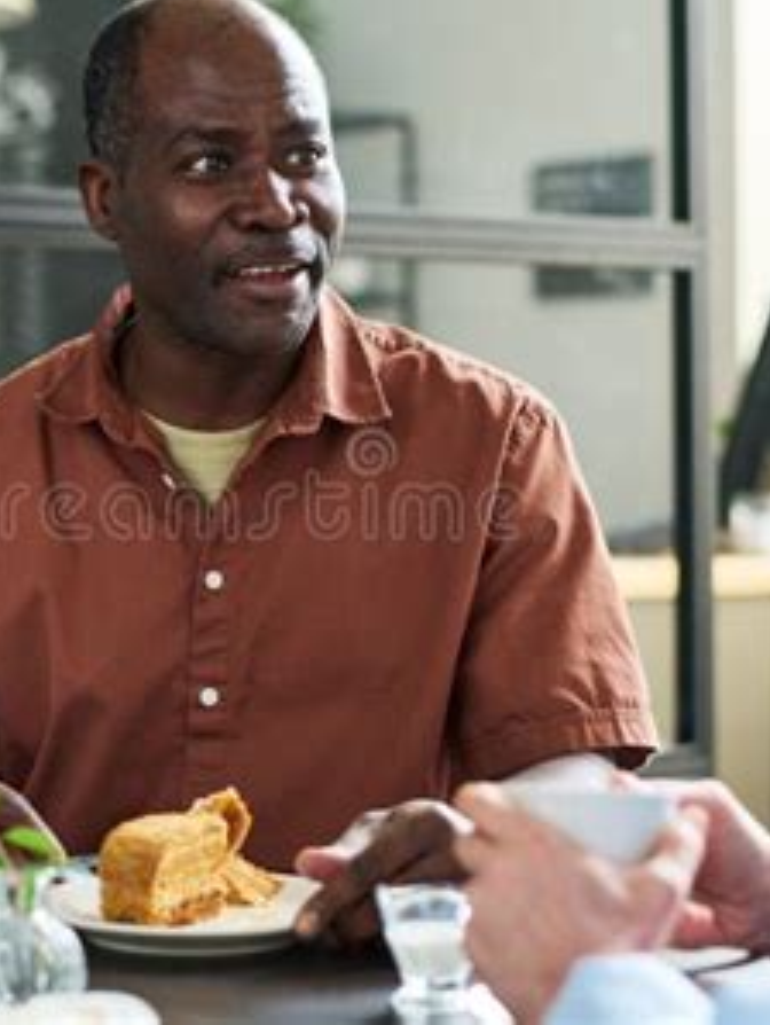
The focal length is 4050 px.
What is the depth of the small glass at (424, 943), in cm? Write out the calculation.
Opposite edges: (424, 885), (424, 1017)
Real span ≈ 7.1 cm
Span in pixels = 1017 − 885 = 132 px
Depth = focal length × real span / span in pixels = 4050 × 7.1 / 132 = 217.8 cm
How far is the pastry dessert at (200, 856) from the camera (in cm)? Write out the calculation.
Opposite edges: (98, 877), (251, 826)
Real span ≈ 9.2 cm
Span in pixels = √((251 − 98)² + (877 − 826)²) = 161 px
Depth = focal length × real span / span in pixels = 4050 × 9.2 / 161 = 231.4 cm
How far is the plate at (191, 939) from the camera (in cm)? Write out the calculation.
Opposite edges: (49, 894), (310, 896)
Real span ≈ 14.7 cm
Span in pixels = √((310 − 49)² + (896 − 894)²) = 261 px
Depth = focal length × real span / span in pixels = 4050 × 14.7 / 261 = 228.1 cm
